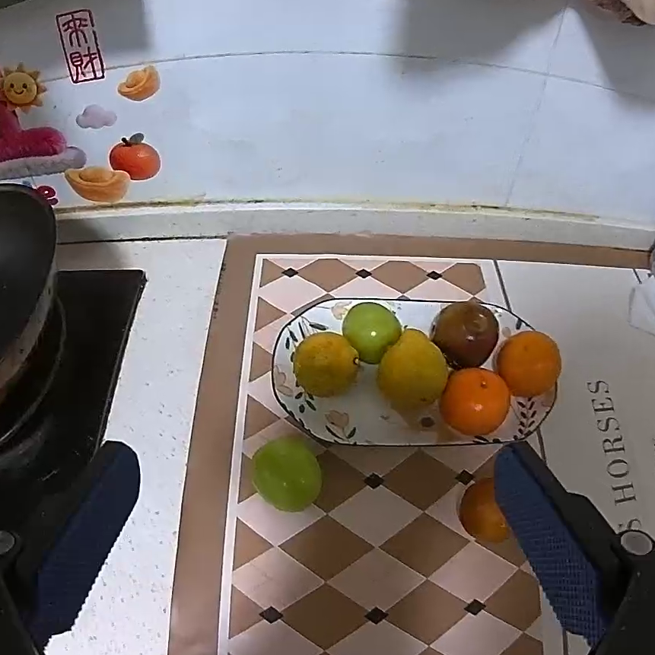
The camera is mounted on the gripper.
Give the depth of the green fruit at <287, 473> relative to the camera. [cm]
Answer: It's about 34.4 cm away.
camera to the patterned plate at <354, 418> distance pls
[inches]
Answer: The depth is 16.4 in.
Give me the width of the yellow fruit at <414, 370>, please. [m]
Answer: About 0.061 m across.
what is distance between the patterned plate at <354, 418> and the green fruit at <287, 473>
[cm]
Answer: That's roughly 9.6 cm.
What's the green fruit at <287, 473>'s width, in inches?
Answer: 2.1 in
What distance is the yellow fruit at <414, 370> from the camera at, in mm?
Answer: It's roughly 382 mm from the lens.
